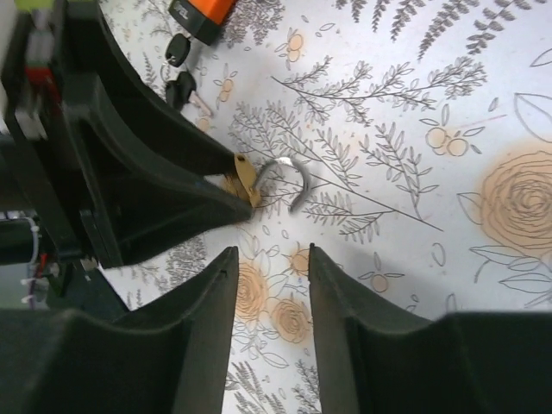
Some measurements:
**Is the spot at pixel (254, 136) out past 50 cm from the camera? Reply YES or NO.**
NO

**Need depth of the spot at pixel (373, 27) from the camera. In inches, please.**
It's 6.9 in away.

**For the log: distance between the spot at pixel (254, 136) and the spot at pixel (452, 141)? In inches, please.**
Around 4.8 in, point to point.

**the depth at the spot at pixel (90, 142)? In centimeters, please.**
Looks like 11.9 cm.

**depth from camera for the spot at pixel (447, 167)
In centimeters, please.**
Somewhere near 15.5 cm.

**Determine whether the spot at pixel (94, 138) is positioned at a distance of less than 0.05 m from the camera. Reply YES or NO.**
NO

